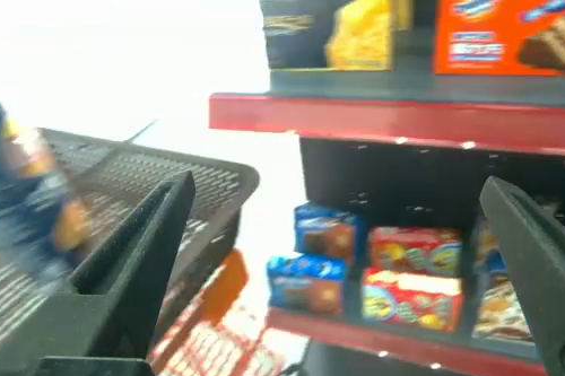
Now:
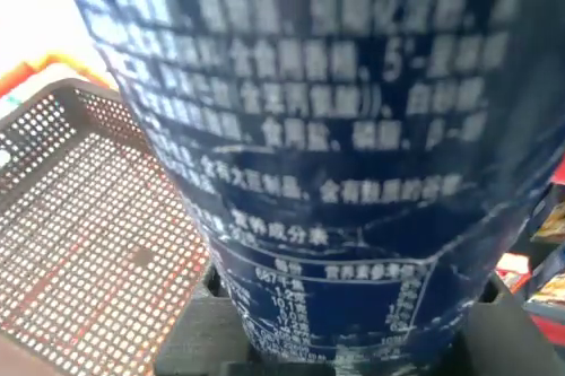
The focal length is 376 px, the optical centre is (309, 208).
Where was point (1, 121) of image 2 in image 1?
out of view
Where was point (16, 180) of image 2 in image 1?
out of view
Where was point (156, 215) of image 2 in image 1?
hidden
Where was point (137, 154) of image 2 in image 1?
hidden
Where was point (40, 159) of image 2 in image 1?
out of view
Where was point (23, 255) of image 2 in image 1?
out of view
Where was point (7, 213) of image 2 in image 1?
out of view
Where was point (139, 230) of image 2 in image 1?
hidden
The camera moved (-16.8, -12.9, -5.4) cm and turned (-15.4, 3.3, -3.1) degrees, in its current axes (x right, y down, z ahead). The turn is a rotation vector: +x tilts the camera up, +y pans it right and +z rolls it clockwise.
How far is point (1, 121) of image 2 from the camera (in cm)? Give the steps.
Match in image 1: out of view, so can't triangulate
Depth ≈ 49.1 cm
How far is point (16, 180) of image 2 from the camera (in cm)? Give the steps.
Match in image 1: out of view, so can't triangulate
Depth ≈ 52.1 cm
